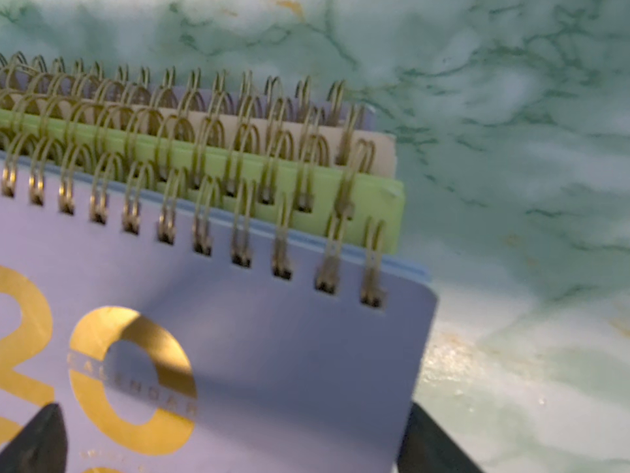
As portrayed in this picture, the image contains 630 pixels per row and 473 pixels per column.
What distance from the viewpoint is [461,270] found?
13.8 centimetres

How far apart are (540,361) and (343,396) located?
0.244ft

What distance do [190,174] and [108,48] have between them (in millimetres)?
73

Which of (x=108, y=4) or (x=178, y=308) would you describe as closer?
(x=178, y=308)

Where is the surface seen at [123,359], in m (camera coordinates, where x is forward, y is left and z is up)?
(0.099, 0.045, -0.027)

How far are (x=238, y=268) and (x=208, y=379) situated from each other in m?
0.026

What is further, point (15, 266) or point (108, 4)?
point (108, 4)

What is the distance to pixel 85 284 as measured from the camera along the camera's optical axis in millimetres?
94

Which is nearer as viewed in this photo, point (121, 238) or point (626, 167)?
point (121, 238)

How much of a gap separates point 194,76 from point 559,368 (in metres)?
0.129

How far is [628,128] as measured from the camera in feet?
0.404

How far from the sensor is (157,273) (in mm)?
90

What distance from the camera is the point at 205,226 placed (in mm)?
85

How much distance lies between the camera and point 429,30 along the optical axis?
0.121 metres

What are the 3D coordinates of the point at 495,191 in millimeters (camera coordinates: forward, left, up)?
(131, -46, 12)

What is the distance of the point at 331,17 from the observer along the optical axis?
12.2cm

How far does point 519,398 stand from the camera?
0.479 feet

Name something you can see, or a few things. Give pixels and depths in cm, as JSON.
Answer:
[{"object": "lavender calendar", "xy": [278, 351], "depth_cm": 9.1}]
